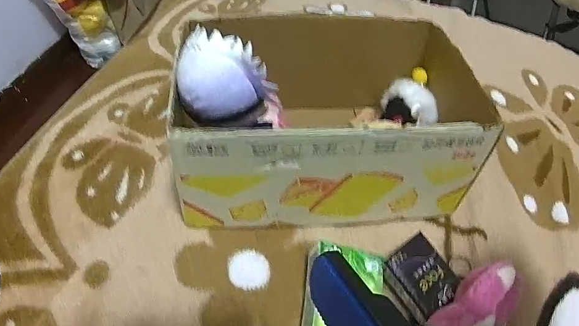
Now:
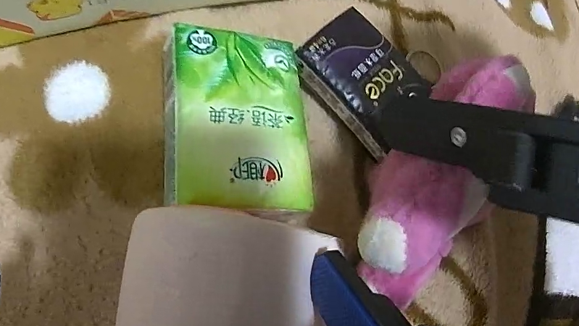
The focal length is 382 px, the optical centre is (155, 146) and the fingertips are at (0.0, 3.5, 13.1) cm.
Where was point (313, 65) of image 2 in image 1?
[392, 269]
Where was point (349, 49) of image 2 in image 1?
[414, 259]
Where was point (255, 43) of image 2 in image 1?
[362, 256]
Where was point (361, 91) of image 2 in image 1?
[417, 285]
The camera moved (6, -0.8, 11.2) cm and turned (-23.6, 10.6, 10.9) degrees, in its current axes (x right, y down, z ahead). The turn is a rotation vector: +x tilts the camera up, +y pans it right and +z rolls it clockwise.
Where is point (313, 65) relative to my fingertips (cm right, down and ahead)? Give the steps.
Same point in image 1: (392, 269)
Lens distortion: too large to triangulate
Estimated depth: about 14.8 cm
Right of the camera: about 6.6 cm
Down from the camera: about -3.4 cm
From the fingertips = (right, down, depth) - fingertips = (6.6, -3.4, 14.8) - (0.0, 3.5, 13.1) = (6.6, -6.9, 1.7) cm
Between the fingers? no
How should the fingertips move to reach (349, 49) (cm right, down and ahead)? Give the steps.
Same point in image 1: (414, 259)
Lens distortion: too large to triangulate
Estimated depth: about 14.8 cm
Right of the camera: about 8.5 cm
Down from the camera: about -4.3 cm
From the fingertips = (right, down, depth) - fingertips = (8.5, -4.3, 14.8) - (0.0, 3.5, 13.1) = (8.5, -7.8, 1.7) cm
Between the fingers? no
